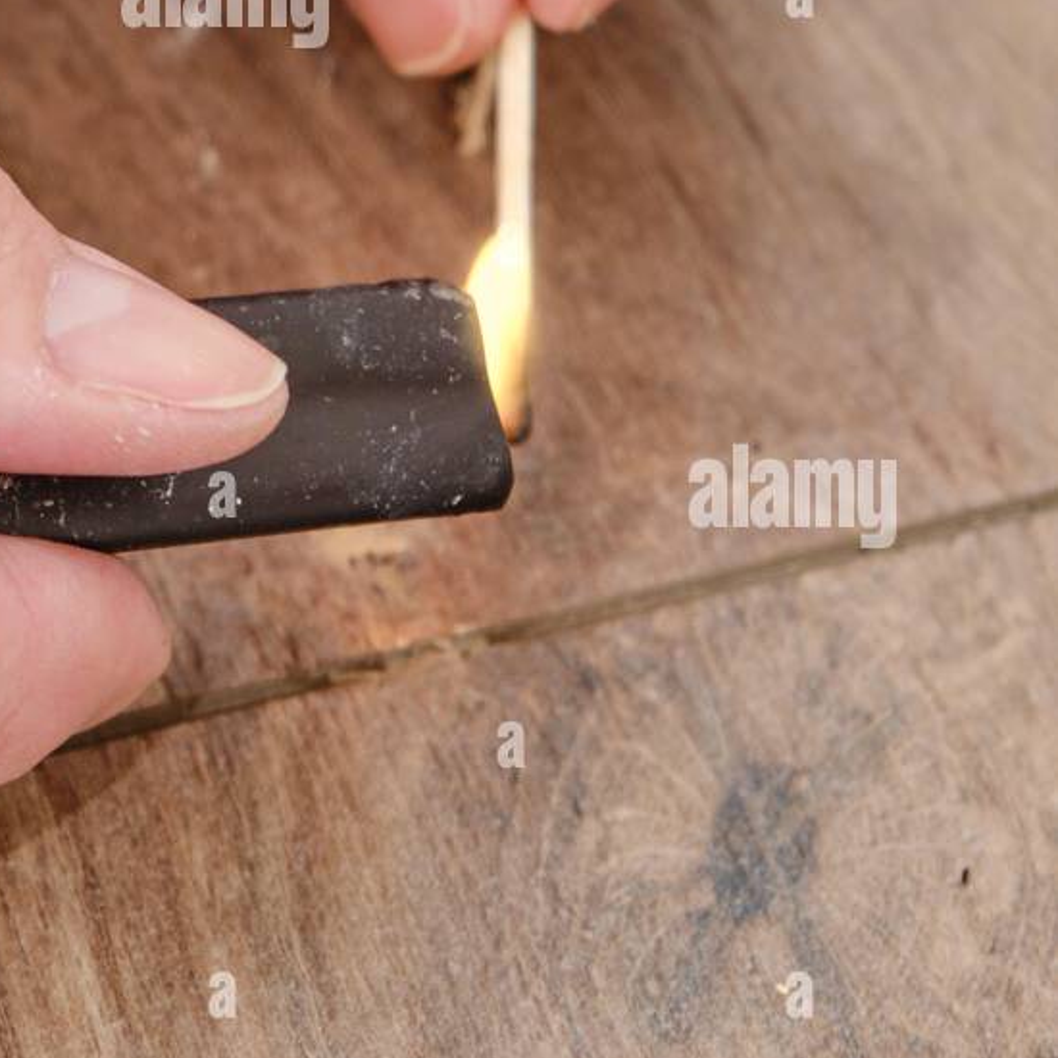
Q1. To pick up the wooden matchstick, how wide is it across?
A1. 0.2 centimeters

